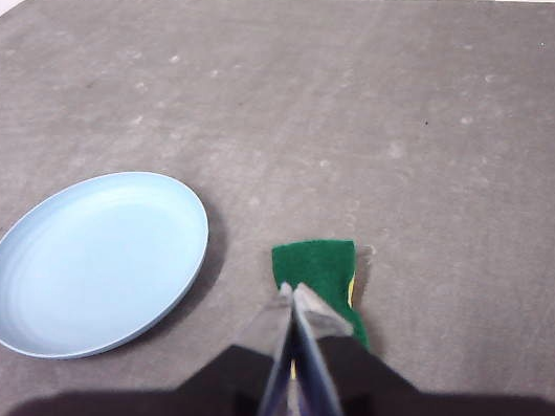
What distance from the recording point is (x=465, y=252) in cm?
39.2

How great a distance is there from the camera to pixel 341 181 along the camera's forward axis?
0.471 metres

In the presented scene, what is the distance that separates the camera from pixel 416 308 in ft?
1.196

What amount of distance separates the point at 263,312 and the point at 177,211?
0.363 m

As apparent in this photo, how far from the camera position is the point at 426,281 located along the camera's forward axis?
0.380m

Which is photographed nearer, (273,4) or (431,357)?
(431,357)

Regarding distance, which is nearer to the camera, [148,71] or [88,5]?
[148,71]

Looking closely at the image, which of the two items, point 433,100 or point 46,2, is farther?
point 46,2

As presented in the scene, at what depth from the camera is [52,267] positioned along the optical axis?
447 mm

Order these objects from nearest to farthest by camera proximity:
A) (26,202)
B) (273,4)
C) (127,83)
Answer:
1. (26,202)
2. (127,83)
3. (273,4)

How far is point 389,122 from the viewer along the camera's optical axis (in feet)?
1.715

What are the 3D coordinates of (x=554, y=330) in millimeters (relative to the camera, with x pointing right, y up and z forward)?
(200, -89, 335)

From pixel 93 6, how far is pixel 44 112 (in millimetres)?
331

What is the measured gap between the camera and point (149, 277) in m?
0.422

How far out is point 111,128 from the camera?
599 mm

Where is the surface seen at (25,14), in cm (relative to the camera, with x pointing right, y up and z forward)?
(-46.8, 36.1, 90.0)

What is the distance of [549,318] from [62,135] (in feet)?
1.849

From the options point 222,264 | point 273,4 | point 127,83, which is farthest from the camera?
point 273,4

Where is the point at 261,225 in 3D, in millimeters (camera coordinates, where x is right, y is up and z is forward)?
(-15, -17, 450)

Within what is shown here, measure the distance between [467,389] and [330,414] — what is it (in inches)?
11.03

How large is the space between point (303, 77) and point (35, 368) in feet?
1.434

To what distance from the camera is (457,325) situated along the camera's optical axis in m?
0.350

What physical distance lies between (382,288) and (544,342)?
11.9 centimetres
